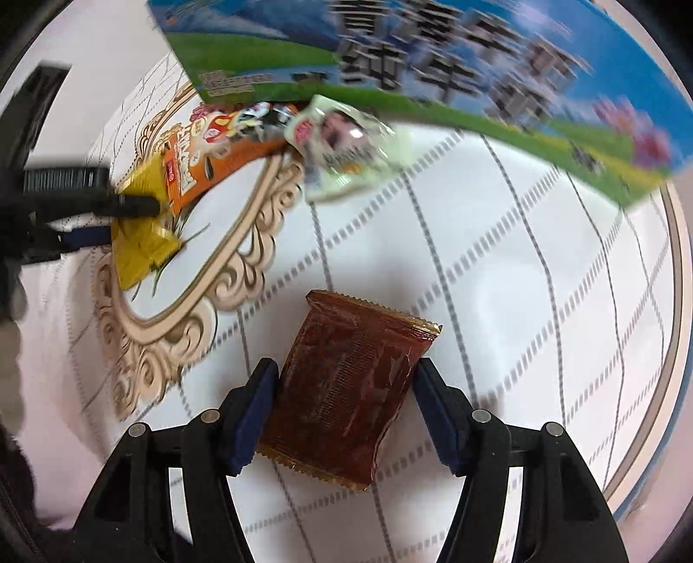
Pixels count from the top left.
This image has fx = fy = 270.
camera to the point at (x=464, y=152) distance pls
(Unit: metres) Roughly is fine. 0.14 m
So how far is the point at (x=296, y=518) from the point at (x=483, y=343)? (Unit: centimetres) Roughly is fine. 15 cm
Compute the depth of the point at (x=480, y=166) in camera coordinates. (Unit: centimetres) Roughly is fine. 14 cm
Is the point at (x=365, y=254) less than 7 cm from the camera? no
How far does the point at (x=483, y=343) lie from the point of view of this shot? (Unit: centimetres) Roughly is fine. 12 cm
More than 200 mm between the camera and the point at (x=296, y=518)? no
